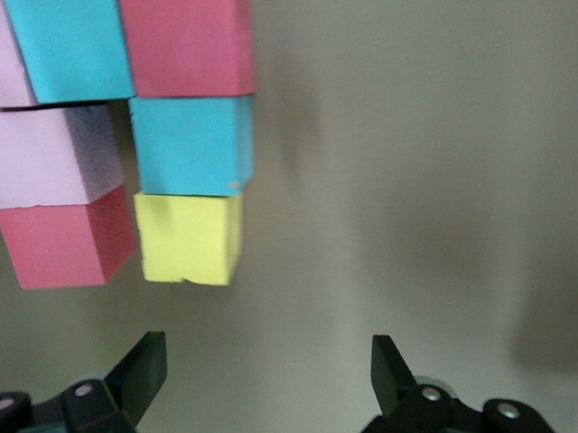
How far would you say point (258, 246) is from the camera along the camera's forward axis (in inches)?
11.46

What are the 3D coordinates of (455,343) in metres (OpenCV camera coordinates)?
(0.150, 0.113, 0.319)

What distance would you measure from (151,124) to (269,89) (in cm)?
8.7

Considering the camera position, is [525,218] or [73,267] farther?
[525,218]

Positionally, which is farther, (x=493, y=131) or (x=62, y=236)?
(x=493, y=131)

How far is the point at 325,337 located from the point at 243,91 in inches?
8.88

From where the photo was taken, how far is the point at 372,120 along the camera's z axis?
25.1cm

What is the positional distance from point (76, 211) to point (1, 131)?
5.9cm

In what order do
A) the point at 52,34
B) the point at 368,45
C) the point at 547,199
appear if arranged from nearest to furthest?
the point at 52,34 < the point at 368,45 < the point at 547,199

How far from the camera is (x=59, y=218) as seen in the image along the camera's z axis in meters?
0.22

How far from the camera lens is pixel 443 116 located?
24.9 cm

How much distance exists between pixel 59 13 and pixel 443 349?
376mm

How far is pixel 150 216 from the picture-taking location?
0.729 feet

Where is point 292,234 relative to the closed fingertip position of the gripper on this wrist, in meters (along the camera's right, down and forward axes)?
(0.011, -0.050, 0.122)

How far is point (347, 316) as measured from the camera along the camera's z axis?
31.3cm

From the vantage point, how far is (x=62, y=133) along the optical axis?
205mm

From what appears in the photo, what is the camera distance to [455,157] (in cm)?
25.9

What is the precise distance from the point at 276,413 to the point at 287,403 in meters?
0.02

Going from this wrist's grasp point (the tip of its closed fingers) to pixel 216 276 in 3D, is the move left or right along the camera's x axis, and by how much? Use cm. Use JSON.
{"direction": "left", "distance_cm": 4.0}

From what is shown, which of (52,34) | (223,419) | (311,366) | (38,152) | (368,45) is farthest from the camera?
(223,419)

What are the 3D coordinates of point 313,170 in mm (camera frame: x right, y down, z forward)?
(17, -38, 266)

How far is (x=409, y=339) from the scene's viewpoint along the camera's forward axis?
1.048 feet

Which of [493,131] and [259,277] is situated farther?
[259,277]

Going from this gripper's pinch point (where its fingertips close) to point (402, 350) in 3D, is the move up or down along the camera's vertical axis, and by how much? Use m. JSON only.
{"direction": "down", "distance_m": 0.059}

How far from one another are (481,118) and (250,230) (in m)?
0.19

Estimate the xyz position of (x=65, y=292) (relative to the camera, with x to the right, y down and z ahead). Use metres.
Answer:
(-0.205, 0.066, 0.314)

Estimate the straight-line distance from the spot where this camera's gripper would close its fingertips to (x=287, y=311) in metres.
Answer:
0.15
